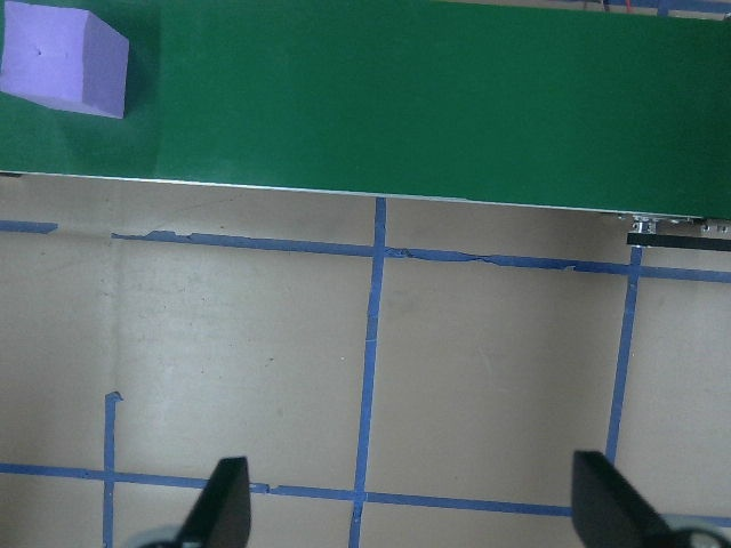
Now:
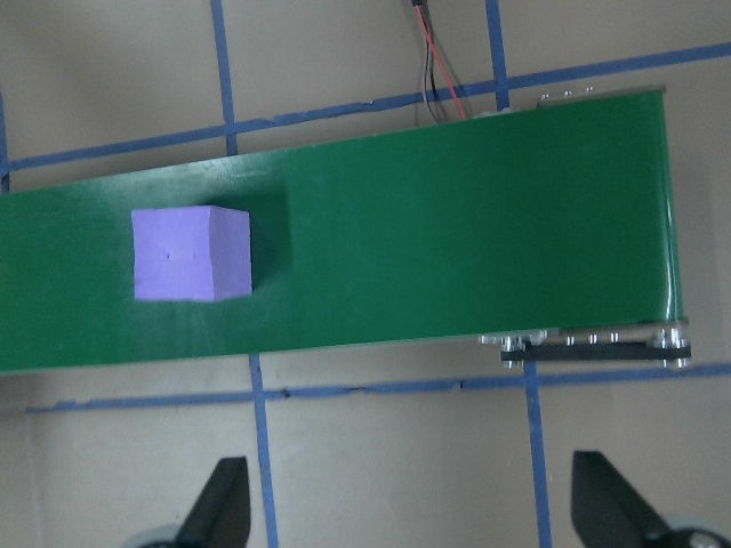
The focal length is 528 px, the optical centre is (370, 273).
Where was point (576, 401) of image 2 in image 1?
[667, 292]
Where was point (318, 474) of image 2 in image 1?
[424, 332]
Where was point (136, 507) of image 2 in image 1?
[225, 348]
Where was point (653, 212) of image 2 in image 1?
out of view
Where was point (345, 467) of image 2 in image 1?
[452, 328]
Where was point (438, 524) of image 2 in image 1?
[527, 387]
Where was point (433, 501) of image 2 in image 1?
[527, 367]
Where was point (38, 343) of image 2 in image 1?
[187, 150]
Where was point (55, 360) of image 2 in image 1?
[206, 171]
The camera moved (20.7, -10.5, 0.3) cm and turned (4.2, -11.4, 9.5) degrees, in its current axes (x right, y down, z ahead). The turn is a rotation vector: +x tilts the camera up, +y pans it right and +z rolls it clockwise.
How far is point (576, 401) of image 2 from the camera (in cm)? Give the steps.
Same point in image 1: (667, 292)
Lens distortion: small
Without the rotation = (667, 292) rotated by (-4.2, 11.4, -9.5) degrees = (828, 270)
Disparity in x = 828 - 576 = 252 px
Pixels from centre = 828 - 370 = 458 px
Depth = (focal length * move right - pixels from centre * move ahead) / disparity = (528 * 20.7 - 458 * 0.3) / 252 = (10929.6 - 137.4) / 252 = 10792.2 / 252 = 42.8 cm
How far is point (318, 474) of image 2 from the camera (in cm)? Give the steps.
Same point in image 1: (424, 332)
Lens distortion: small
Without the rotation = (424, 332) rotated by (-4.2, 11.4, -9.5) degrees = (548, 356)
Disparity in x = 548 - 318 = 230 px
Pixels from centre = 548 - 370 = 178 px
Depth = (focal length * move right - pixels from centre * move ahead) / disparity = (528 * 20.7 - 178 * 0.3) / 230 = (10929.6 - 53.4) / 230 = 10876.2 / 230 = 47.3 cm
